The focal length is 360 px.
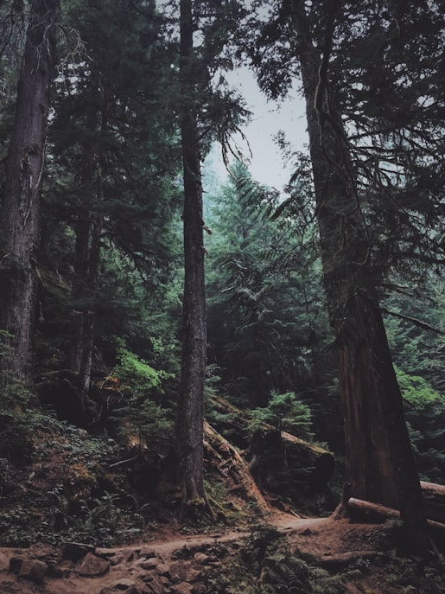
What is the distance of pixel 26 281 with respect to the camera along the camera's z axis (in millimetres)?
7801

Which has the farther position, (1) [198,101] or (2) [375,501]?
(1) [198,101]

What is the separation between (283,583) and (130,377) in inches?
295

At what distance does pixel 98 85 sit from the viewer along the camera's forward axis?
11511 millimetres

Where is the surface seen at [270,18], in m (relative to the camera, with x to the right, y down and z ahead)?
(0.58, -3.31, 4.26)

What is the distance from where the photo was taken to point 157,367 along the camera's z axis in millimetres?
12474

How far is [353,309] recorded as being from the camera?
5931mm

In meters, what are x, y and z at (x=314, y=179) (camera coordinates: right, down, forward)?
(1.57, -2.02, 6.13)

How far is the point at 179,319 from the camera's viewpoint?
679 inches

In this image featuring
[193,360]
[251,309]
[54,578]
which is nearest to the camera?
[54,578]

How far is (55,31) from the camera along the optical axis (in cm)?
938

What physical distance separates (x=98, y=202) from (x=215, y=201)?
1211 centimetres

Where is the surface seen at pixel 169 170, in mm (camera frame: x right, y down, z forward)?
(-1632, -3907, 11095)

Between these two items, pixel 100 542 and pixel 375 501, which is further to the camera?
pixel 375 501

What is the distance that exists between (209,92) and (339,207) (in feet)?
18.8

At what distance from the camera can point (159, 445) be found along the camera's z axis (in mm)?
8676

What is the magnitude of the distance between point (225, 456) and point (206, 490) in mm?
1974

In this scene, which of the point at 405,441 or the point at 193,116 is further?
the point at 193,116

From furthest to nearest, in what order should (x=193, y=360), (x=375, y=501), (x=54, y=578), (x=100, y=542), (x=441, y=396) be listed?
(x=441, y=396), (x=193, y=360), (x=375, y=501), (x=100, y=542), (x=54, y=578)

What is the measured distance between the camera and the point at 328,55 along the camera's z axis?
10.8 feet

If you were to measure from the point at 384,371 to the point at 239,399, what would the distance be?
10866 mm

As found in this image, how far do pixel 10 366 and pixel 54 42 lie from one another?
330 inches

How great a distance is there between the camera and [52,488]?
17.4ft
